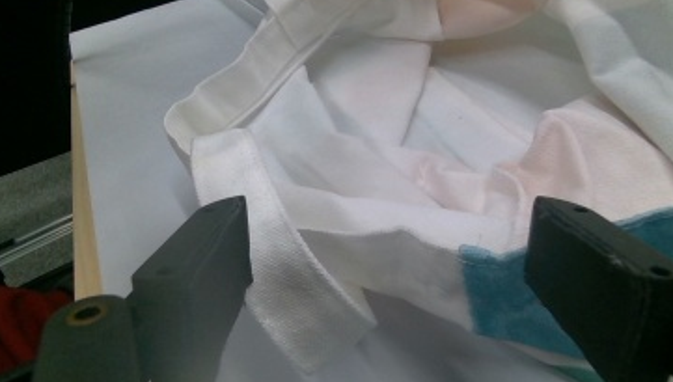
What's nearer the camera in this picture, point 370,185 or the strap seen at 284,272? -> The strap seen at 284,272.
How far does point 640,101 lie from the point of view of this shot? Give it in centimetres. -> 17.0 centimeters.
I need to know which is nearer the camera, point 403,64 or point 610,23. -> Point 610,23.
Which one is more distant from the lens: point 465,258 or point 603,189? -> Point 603,189.
